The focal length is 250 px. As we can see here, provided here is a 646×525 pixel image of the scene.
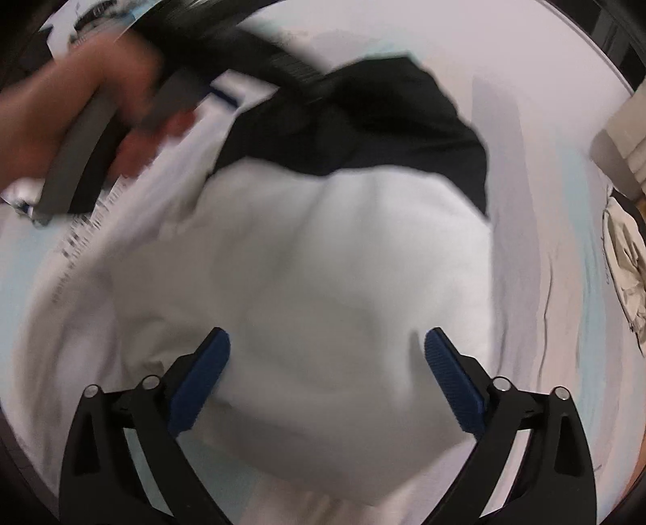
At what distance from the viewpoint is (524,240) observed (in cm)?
28.3

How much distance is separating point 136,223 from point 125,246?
0.034 m

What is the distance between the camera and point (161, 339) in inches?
6.65

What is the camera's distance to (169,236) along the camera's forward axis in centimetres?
22.0

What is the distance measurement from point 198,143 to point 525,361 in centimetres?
52.5

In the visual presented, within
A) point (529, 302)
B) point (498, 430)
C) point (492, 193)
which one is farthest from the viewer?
point (492, 193)

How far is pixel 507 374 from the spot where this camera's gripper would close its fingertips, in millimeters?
219

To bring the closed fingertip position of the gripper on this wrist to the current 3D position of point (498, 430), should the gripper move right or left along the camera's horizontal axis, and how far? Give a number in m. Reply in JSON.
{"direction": "right", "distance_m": 0.045}

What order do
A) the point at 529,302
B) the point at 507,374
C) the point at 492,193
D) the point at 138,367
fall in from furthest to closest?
the point at 492,193, the point at 529,302, the point at 507,374, the point at 138,367

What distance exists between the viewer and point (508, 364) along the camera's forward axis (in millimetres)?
203

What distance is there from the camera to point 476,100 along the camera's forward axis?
44.7 centimetres

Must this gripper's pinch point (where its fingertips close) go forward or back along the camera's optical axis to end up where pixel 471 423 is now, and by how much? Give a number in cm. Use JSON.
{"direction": "back", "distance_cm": 6.5}

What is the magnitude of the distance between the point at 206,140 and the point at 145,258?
208 mm

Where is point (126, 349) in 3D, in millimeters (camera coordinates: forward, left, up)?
(168, 191, -81)

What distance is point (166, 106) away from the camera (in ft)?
0.310

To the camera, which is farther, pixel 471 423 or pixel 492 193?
pixel 492 193

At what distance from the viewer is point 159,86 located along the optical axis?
0.082 meters

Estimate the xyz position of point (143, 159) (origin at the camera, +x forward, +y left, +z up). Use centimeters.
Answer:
(10.3, 10.4, 5.9)

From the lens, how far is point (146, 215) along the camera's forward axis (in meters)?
0.241

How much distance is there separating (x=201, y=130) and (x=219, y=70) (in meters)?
0.278

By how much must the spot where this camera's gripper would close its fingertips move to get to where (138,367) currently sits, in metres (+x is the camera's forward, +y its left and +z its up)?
(0.030, 0.171, -0.055)

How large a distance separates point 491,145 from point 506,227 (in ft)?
0.751

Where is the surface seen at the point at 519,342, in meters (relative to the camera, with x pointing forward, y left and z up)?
(0.215, -0.220, -0.090)

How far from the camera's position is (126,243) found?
0.722ft

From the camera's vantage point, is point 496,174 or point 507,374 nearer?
point 507,374

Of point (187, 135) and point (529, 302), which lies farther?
point (187, 135)

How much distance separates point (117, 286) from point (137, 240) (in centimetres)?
5.8
